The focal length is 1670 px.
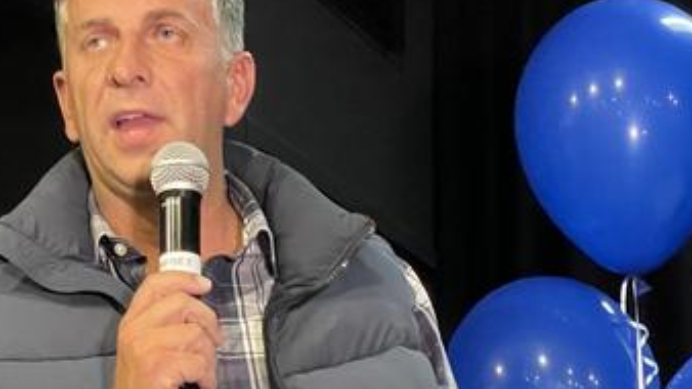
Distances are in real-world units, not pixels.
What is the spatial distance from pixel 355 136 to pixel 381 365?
8.54ft

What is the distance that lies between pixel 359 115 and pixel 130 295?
8.90ft

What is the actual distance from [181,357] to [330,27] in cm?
284

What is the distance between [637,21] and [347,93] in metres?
1.33

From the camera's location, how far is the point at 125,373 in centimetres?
141

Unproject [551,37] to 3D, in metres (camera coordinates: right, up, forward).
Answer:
(0.39, 0.29, 3.18)

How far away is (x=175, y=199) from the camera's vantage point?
1.46 meters

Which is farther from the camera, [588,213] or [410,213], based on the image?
[410,213]

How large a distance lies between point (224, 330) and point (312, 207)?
0.63 feet

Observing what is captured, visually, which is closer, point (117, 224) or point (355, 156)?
point (117, 224)

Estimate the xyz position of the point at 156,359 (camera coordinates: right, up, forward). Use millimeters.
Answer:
(-156, -136, 1372)

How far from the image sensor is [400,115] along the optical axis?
15.6 feet

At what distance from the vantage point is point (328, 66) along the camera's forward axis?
4.13 meters

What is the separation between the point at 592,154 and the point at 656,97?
0.15m

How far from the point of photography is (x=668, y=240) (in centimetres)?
304

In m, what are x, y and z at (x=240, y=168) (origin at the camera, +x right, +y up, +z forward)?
(-0.13, 0.03, 2.02)

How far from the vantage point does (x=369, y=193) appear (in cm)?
446

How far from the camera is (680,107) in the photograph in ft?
9.68

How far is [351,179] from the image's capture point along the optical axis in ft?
14.1

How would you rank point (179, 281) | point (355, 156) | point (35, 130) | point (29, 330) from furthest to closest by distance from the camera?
point (355, 156) > point (35, 130) > point (29, 330) > point (179, 281)

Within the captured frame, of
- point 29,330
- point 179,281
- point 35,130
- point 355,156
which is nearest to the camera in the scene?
point 179,281

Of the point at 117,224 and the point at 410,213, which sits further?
the point at 410,213

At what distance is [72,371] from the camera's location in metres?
1.66
